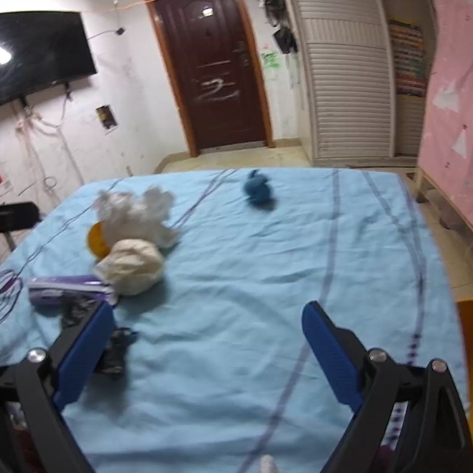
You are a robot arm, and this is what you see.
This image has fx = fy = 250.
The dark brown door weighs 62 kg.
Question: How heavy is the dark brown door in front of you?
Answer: The dark brown door weighs 62 kg.

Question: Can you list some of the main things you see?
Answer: Door, TV, crumpled wads, purple tube-like item, light blue cloth

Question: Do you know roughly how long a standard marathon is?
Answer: A standard marathon is about 42.2 kilometres long.

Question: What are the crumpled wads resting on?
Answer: The crumpled wads are on the light blue cloth.

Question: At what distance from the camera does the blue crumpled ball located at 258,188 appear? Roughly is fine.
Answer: 27 centimetres.

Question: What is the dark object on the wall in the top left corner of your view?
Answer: A flat-screen TV

